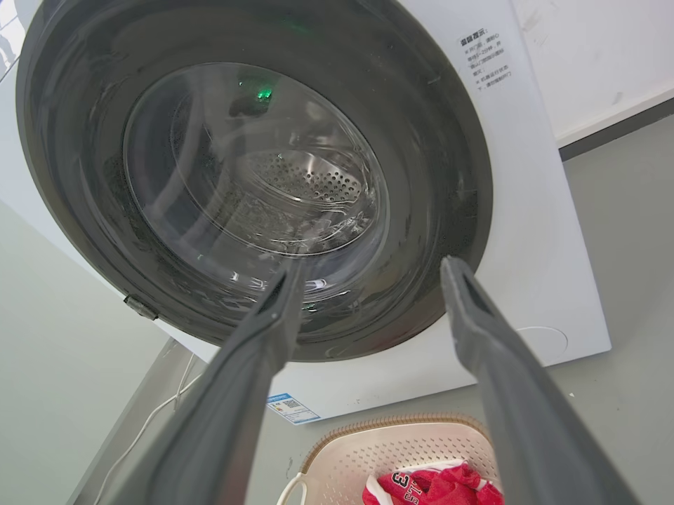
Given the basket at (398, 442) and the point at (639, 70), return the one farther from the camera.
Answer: Of the basket at (398, 442) and the point at (639, 70), the one farther from the camera is the point at (639, 70).
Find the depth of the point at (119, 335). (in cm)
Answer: In camera coordinates, the point at (119, 335) has a depth of 129.2 centimeters.
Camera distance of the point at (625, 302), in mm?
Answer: From where the picture was taken, the point at (625, 302) is about 534 millimeters away.
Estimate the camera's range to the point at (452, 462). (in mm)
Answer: The estimated depth of the point at (452, 462) from the camera is 487 millimeters.
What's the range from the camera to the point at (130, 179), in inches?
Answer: In this image, the depth of the point at (130, 179) is roughly 16.2 inches.
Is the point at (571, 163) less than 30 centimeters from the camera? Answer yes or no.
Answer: No.
